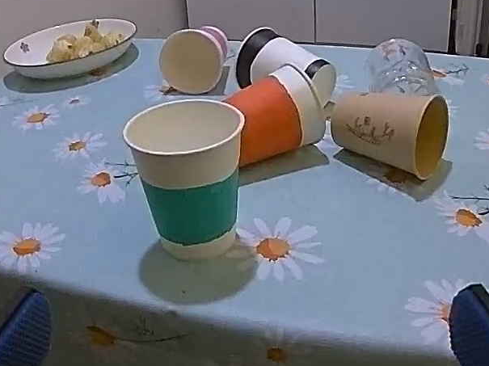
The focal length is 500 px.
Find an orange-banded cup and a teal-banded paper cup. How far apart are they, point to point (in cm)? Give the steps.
Orange-banded cup: at (282, 110), depth ≈ 40.9 cm
Teal-banded paper cup: at (196, 204), depth ≈ 30.4 cm
Offset in the image plane ≈ 9.1 cm
Depth offset = 40.9 − 30.4 = 10.5 cm
Straight-line distance = √(offset in the image plane² + depth offset²) = √(9.1² + 10.5²) = 13.9 cm
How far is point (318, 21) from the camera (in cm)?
179.3
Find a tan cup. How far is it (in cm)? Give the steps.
Location: (398, 132)
Edge pixels: (388, 164), (390, 93)
Span in the image = √((390 − 388)² + (164 − 93)²) = 71 px
Physical span ≈ 5.8 cm
Depth = focal length × physical span / span in the image = 500 × 5.8 / 71 = 40.8 cm
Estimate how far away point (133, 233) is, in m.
0.361
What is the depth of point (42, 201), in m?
0.402
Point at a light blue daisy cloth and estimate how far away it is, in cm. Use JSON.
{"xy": [300, 361], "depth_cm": 28.1}
